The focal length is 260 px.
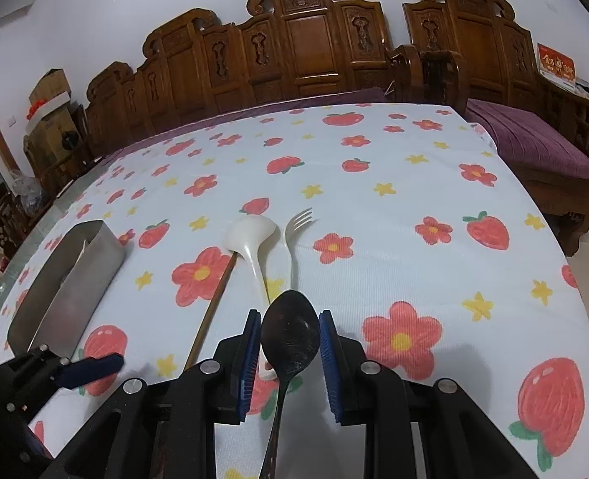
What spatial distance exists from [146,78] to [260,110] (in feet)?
2.846

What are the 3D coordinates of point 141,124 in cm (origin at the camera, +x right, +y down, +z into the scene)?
(-97.9, -76.0, 132.9)

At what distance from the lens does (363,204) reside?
0.254m

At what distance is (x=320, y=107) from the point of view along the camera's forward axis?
528mm

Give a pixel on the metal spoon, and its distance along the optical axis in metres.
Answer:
(287, 350), 0.106 metres

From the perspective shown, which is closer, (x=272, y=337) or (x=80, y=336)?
(x=272, y=337)

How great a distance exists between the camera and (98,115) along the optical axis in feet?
4.412

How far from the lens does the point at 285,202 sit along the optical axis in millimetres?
282

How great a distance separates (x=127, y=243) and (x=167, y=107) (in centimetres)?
133.0

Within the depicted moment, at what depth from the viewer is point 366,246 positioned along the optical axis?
0.701 ft

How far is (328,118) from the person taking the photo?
46.3 cm

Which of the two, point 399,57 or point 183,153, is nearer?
point 183,153

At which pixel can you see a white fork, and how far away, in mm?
(289, 235), 240 mm

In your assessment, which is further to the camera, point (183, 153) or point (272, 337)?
point (183, 153)

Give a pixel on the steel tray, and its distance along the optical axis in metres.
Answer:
(70, 283), 0.194 metres

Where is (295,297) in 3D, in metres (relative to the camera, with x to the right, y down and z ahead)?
(0.000, 0.027, 0.118)

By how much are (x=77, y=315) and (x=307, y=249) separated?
26.1 cm

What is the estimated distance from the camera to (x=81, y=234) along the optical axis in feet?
0.947

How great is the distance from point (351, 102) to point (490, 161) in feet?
2.349

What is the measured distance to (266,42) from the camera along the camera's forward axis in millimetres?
961
